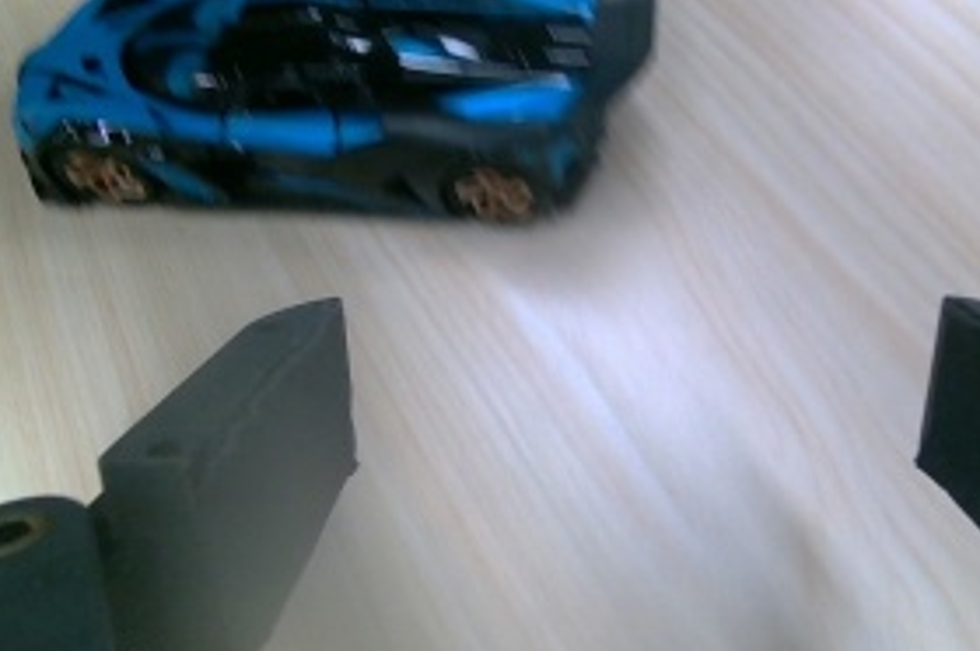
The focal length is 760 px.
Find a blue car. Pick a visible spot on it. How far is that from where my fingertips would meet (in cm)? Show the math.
Where the fingertips would meet: pixel (633, 337), depth: about 11.2 cm
Blue car: pixel (330, 85), depth: about 15.7 cm
Ahead = object depth - fingertip depth = 15.7 - 11.2 = 4.5 cm
Right of the fingertips: about -5.9 cm
Down from the fingertips: about -5.0 cm
Straight-line distance = sqrt(ahead^2 + right^2 + down^2) = sqrt(4.5^2 + (-5.9)^2 + (-5.0)^2) = 8.9 cm
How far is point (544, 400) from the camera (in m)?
0.15
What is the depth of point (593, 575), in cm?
13.5
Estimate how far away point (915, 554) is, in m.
0.14
